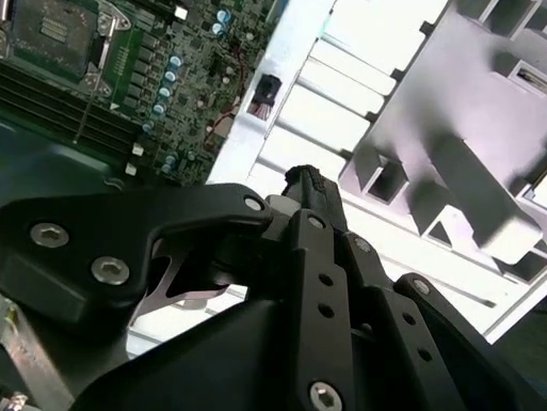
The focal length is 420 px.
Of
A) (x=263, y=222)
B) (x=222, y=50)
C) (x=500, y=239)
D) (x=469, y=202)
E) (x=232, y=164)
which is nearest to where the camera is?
(x=263, y=222)

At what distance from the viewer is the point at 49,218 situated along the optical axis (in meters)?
0.081

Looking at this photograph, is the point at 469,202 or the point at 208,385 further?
the point at 469,202

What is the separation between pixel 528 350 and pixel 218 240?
1.913m

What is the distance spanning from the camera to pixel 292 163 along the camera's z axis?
390 millimetres

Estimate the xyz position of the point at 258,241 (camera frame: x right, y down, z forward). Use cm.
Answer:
(-0.4, 1.0, 11.3)

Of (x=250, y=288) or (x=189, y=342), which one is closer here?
(x=189, y=342)

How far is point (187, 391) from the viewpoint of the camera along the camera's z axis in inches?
2.50

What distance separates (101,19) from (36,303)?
29.6 cm

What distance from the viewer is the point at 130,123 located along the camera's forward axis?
1.166 feet

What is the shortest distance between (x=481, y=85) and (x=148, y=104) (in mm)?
270

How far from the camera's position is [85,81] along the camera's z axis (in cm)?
33.9

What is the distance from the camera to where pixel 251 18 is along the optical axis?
0.312 meters

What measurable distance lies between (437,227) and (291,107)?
17.4cm

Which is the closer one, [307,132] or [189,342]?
[189,342]

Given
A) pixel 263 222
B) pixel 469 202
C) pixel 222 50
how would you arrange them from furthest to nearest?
1. pixel 222 50
2. pixel 469 202
3. pixel 263 222

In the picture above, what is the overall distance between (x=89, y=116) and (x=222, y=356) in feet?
1.089

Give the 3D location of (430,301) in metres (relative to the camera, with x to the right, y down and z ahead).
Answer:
(0.043, 0.026, 0.114)

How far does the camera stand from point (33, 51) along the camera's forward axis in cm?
33.0

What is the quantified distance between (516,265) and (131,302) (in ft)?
1.406

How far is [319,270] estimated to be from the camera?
97 mm

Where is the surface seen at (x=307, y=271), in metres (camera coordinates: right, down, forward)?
(0.008, 0.015, 0.094)

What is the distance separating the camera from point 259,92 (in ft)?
0.616
